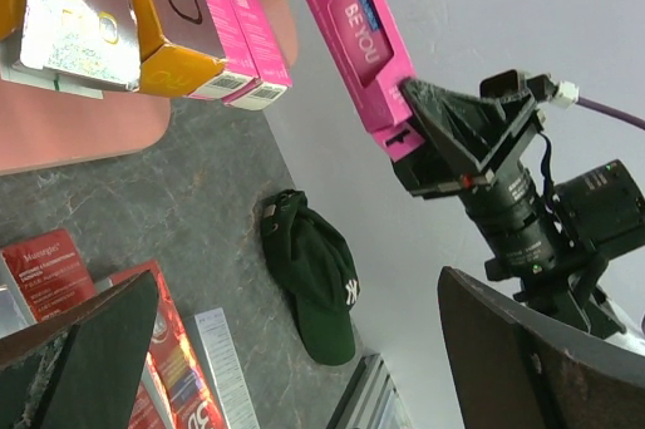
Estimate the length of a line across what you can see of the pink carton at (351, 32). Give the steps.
Physical size ≈ 4.7 cm
Endpoints: (327, 44), (391, 14)
Apparent size = √((391 - 327)² + (44 - 14)²) = 71 px
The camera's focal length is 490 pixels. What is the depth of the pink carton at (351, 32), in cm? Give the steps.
Depth = focal length · physical size / apparent size = 490 · 4.7 / 71 = 32.4 cm
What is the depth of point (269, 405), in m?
0.564
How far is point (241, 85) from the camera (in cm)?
28.3
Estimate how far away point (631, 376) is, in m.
0.070
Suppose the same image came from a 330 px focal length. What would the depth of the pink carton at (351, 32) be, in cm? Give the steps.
Depth = focal length · physical size / apparent size = 330 · 4.7 / 71 = 21.8 cm
